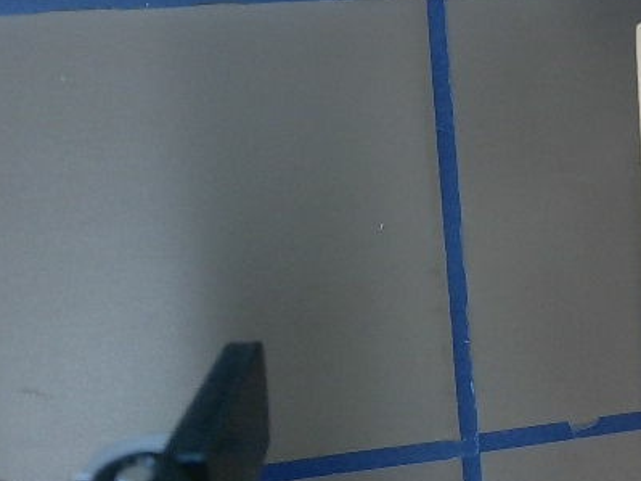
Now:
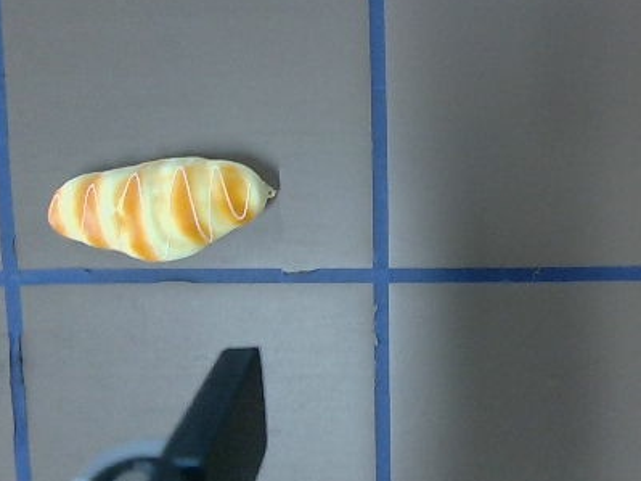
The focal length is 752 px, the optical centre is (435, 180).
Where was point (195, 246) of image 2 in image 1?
out of view
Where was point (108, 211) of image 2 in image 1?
out of view
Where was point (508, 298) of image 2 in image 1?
out of view
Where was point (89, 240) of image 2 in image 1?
out of view
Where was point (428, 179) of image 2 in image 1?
[27, 371]
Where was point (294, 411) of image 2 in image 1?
out of view
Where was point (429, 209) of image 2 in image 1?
[32, 411]
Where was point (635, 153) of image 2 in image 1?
[303, 311]
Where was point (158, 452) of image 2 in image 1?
on the gripper
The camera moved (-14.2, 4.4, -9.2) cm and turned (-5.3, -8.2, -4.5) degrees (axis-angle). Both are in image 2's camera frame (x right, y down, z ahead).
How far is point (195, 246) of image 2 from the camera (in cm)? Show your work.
Match in image 1: out of view, so can't triangulate
Estimated depth ~ 45.3 cm
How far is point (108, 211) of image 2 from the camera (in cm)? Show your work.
Match in image 1: out of view, so can't triangulate
Estimated depth ~ 44.7 cm
